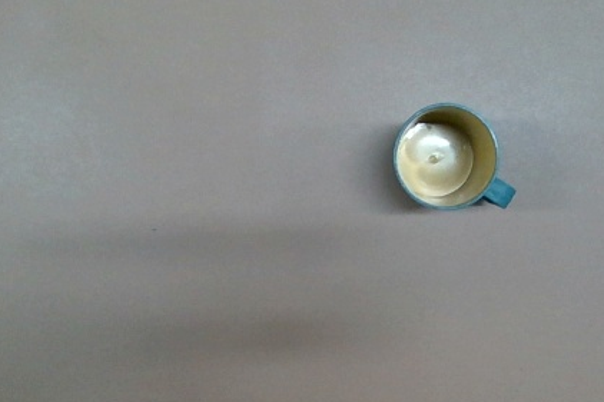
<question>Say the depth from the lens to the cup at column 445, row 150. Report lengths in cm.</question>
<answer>51.8 cm.</answer>
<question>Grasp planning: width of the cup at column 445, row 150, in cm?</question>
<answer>9.3 cm.</answer>
